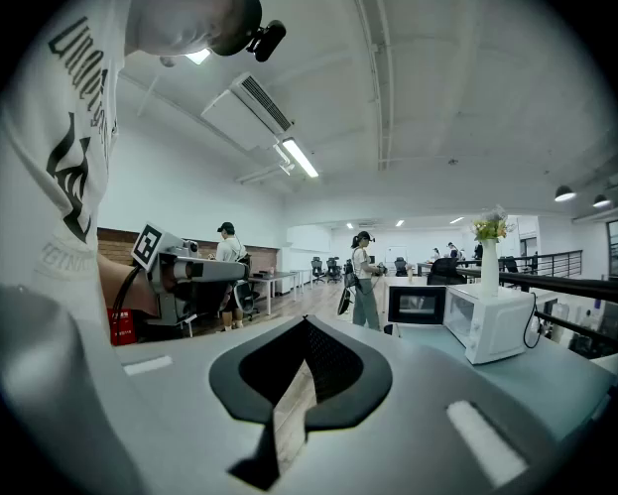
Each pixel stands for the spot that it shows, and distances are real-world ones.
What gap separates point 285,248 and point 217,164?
110.32 inches

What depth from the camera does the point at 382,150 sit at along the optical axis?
259.8 cm

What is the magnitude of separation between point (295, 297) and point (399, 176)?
13.286 feet

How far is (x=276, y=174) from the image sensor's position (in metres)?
2.712

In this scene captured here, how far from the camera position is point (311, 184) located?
13.238 feet

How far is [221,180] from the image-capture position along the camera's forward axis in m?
2.525

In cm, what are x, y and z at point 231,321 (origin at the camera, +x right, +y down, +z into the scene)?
(-109.6, 106.0, 186.2)

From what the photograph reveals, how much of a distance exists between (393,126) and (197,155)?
3484 millimetres

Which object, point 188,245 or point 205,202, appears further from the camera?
point 205,202

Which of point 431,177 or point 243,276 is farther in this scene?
point 431,177

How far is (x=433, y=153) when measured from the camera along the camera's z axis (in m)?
2.419

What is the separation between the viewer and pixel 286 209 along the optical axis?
444.3 centimetres

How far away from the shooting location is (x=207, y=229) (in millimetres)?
2346

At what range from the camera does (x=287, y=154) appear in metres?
2.531

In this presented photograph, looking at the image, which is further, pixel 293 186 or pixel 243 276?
pixel 293 186

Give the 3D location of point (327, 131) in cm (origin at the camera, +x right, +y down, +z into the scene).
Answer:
(34.4, -210.9, 229.9)

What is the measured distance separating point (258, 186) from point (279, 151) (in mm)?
1631

